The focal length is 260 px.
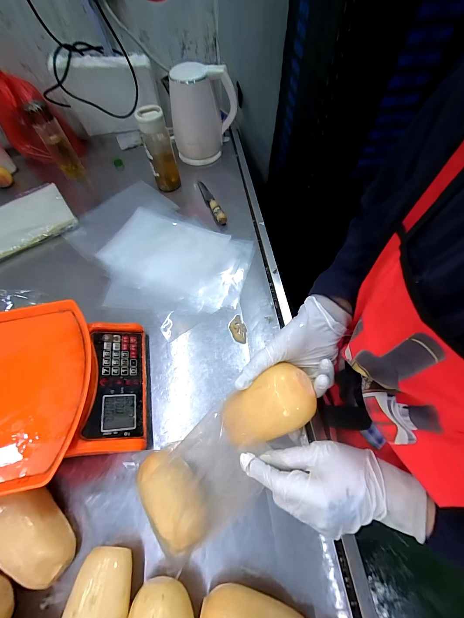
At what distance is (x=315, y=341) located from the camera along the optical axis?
1.021 ft

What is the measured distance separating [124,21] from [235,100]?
1.110 feet

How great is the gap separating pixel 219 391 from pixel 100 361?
0.224 meters

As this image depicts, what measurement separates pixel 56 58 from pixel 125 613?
3.785ft

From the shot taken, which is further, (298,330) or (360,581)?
(360,581)

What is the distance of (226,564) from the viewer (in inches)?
15.44

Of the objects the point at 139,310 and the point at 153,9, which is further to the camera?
the point at 153,9

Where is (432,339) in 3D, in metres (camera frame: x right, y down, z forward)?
(0.147, 0.023, 0.191)

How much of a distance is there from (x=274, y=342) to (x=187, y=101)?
0.754 meters

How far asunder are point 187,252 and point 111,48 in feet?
2.047

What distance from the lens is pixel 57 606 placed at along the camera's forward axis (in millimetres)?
367

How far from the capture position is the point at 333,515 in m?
0.242

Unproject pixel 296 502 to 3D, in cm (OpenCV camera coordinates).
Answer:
(6.3, 18.9, 25.4)

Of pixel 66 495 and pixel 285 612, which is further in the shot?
pixel 66 495

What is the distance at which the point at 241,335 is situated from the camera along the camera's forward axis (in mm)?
558

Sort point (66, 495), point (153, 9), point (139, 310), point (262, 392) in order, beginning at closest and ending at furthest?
point (262, 392)
point (66, 495)
point (139, 310)
point (153, 9)

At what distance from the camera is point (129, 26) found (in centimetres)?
68.9

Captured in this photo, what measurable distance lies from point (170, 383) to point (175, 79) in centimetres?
74.7

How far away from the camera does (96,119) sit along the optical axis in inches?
31.81

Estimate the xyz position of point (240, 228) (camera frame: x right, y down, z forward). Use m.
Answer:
(0.022, -0.218, 0.701)

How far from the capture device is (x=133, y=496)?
43.1cm

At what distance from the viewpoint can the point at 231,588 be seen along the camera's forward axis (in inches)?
13.53

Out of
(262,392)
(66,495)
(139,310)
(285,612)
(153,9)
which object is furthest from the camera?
(153,9)
